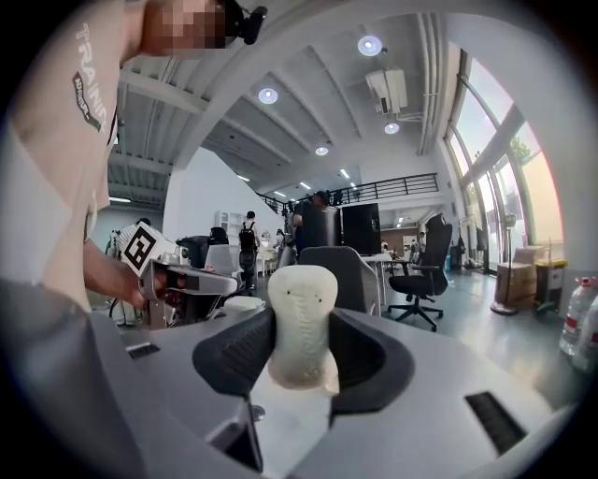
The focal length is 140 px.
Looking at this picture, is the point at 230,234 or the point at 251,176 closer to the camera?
the point at 230,234

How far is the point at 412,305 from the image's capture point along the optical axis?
4.034 ft

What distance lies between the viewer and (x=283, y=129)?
520.2 centimetres

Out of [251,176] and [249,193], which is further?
[251,176]

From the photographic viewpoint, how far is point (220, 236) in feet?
5.87

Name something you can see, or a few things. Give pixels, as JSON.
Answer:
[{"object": "soap", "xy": [301, 326]}]

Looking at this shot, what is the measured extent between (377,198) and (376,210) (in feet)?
17.11

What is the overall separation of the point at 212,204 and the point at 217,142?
4366 millimetres

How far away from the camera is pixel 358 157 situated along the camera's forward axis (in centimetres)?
592.9

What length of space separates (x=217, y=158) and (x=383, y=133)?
22.347 ft

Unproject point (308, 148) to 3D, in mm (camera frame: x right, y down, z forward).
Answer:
(350, -4619, 6392)

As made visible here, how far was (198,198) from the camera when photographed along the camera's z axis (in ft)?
9.49

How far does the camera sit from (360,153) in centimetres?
584.4

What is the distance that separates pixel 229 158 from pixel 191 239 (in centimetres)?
658.3

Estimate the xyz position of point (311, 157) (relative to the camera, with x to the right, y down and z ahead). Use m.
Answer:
(0.544, -4.584, 7.216)

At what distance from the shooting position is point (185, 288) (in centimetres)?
16.2

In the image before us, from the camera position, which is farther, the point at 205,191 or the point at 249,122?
the point at 249,122

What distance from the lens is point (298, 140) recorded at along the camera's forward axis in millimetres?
5833
